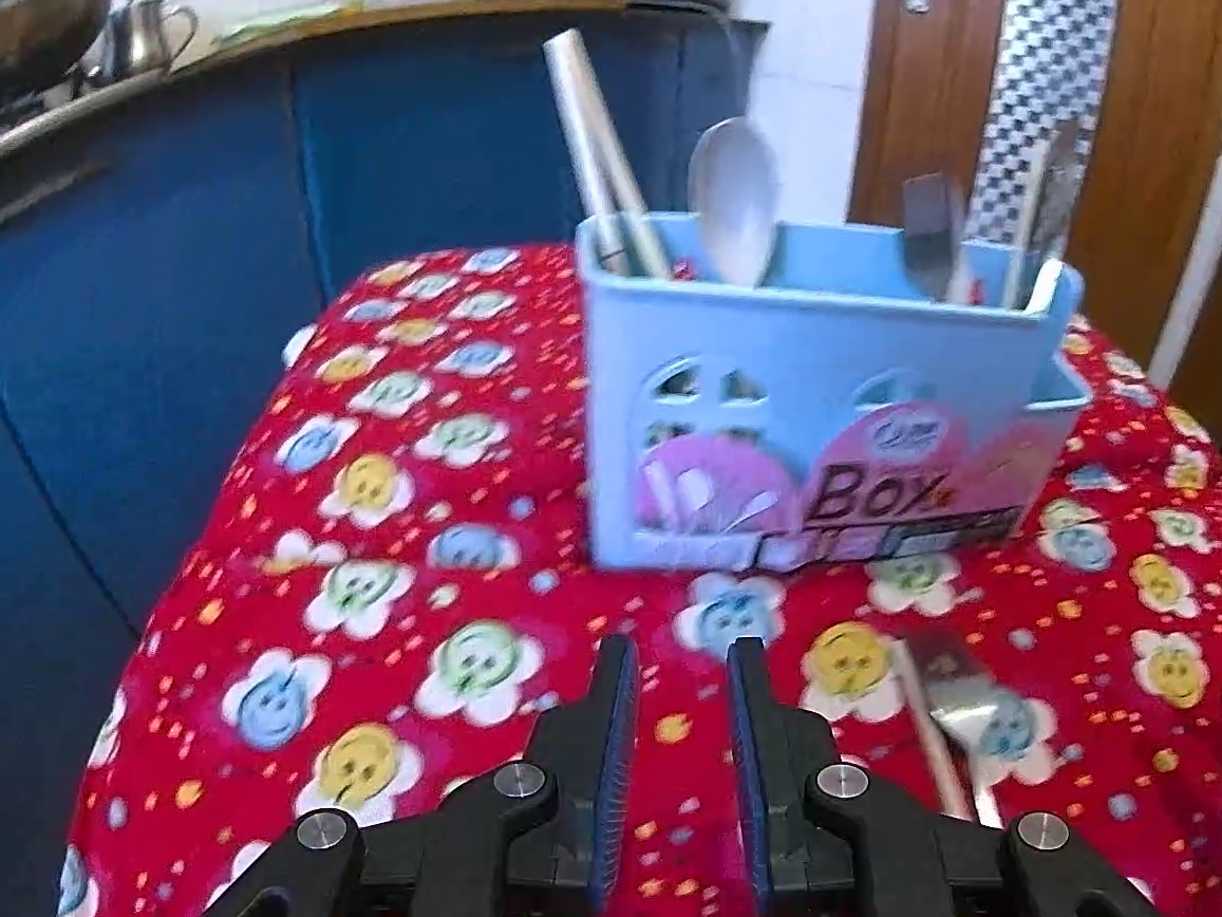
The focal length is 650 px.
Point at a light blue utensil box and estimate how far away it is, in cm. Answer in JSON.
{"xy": [822, 413], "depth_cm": 19.3}
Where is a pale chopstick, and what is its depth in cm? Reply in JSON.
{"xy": [594, 193], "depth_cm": 19.7}
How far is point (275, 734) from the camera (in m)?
0.167
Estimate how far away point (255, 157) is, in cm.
47.6
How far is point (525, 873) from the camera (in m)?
0.067
